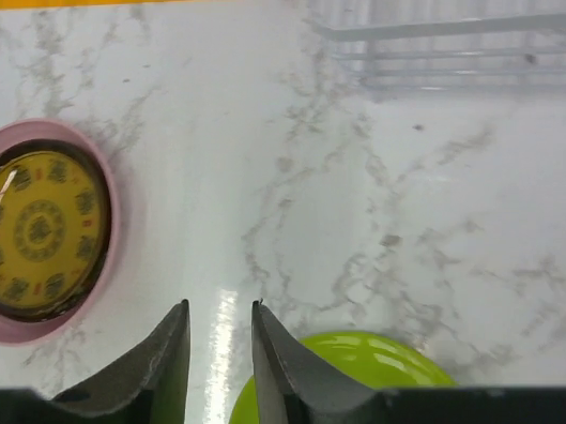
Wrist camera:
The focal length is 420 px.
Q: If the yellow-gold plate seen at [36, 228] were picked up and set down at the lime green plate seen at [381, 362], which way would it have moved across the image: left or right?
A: Right.
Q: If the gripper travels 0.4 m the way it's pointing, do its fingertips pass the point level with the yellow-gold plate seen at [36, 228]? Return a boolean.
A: True
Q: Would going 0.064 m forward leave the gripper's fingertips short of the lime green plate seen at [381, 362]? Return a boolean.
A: False
